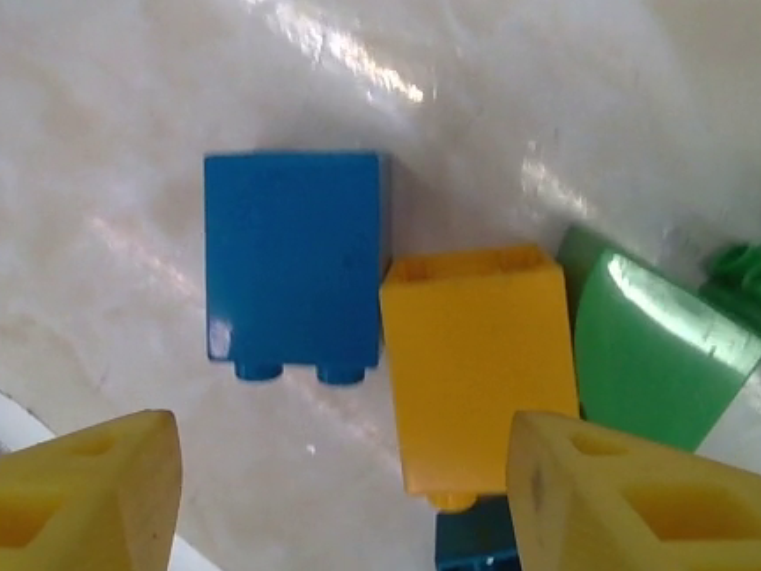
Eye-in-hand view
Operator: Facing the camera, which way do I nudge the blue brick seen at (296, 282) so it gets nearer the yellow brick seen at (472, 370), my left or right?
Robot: left
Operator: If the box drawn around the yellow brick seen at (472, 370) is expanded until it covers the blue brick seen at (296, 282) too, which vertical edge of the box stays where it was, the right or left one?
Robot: right
